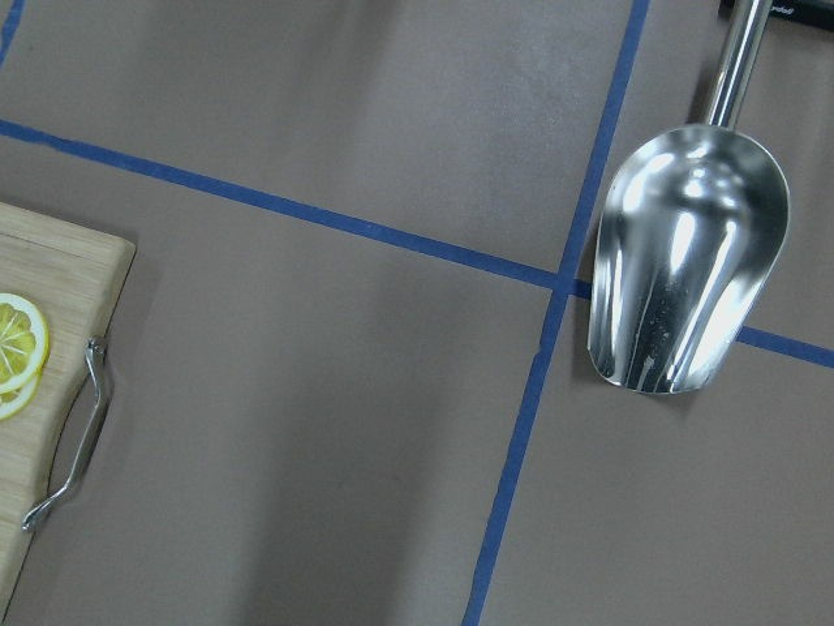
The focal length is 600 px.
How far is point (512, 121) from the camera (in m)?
0.375
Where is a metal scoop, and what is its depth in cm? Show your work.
Position in the image: (684, 260)
Opposite edges: (626, 161), (785, 234)
Apparent size = sqrt((785 - 626)**2 + (234 - 161)**2) = 175 px
True size ~ 9.1 cm
Depth = focal length * true size / apparent size = 600 * 9.1 / 175 = 31.2 cm
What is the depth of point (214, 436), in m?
0.359
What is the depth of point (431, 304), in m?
0.363
